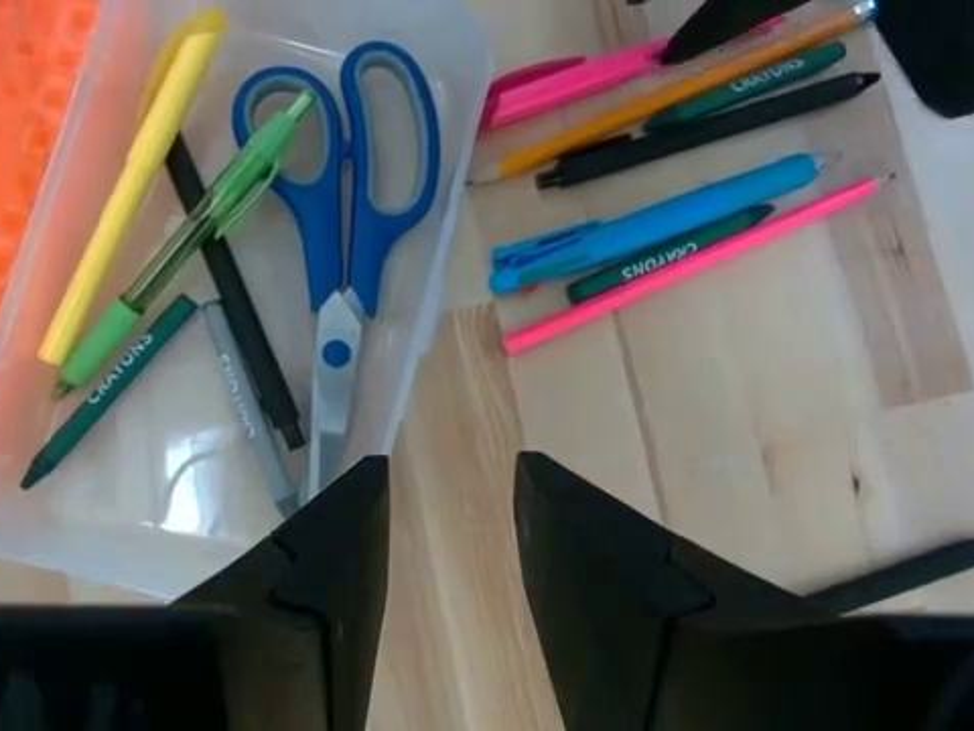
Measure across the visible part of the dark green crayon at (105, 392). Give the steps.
Real span ~ 8.7 cm
Endpoints: (22, 485), (191, 298)
Span in the image = sqrt((191 - 22)**2 + (485 - 298)**2) = 252 px
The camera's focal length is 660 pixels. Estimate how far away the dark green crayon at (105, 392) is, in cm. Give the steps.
Depth = focal length * real span / span in the image = 660 * 8.7 / 252 = 22.8 cm
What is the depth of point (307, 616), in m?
0.06
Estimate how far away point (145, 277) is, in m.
0.23
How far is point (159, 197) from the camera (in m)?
0.24
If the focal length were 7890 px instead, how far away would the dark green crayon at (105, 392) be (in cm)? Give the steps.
Depth = focal length * real span / span in the image = 7890 * 8.7 / 252 = 272.4 cm
